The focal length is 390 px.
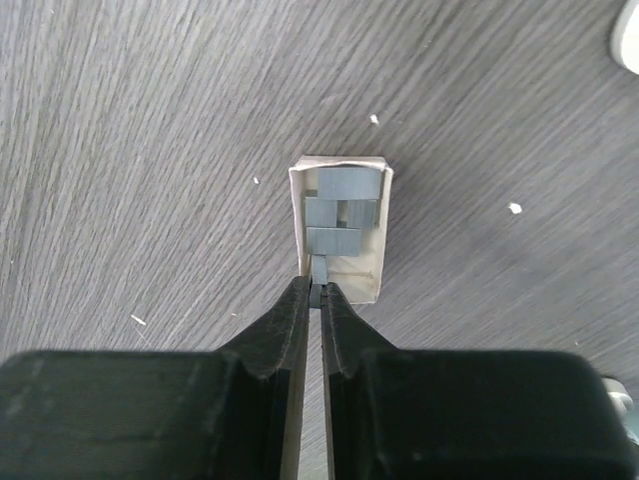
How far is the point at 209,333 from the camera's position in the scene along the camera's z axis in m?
0.205

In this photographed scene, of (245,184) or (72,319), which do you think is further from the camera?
(72,319)

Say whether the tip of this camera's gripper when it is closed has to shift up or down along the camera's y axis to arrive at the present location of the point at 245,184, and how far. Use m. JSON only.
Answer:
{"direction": "up", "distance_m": 0.039}

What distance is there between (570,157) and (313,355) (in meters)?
0.146

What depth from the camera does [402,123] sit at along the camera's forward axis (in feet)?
0.426

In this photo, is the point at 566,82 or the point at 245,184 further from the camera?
the point at 245,184

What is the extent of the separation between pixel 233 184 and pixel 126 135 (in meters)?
0.042

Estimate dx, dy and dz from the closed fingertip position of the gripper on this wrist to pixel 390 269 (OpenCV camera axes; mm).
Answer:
(32, -5, 17)

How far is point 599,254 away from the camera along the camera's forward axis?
15.0cm

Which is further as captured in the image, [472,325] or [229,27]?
[472,325]

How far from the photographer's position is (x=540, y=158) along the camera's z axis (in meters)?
0.131

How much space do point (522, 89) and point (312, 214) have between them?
7.8 centimetres

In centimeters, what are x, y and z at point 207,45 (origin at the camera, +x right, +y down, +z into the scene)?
(-3.6, -6.1, 12.2)

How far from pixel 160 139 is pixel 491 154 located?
0.387 feet

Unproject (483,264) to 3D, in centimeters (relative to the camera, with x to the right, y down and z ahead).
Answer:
(6.7, 1.0, 15.9)

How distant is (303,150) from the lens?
13.9 centimetres

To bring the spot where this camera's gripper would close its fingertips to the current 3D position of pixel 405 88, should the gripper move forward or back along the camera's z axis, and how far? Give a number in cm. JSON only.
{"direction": "back", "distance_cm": 2.6}

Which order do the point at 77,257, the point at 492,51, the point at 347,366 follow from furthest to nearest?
the point at 77,257, the point at 492,51, the point at 347,366

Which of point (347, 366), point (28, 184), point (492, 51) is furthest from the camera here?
point (28, 184)

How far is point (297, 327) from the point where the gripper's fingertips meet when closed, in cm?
4.9

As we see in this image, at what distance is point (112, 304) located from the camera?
0.656 ft

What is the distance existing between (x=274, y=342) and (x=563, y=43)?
0.377 feet

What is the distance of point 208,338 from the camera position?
207 mm

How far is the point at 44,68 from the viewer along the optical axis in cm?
13.2

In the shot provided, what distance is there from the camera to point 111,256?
7.09 inches

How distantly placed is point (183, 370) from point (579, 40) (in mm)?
134

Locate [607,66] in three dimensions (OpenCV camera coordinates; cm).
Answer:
(8.4, -5.1, 11.3)
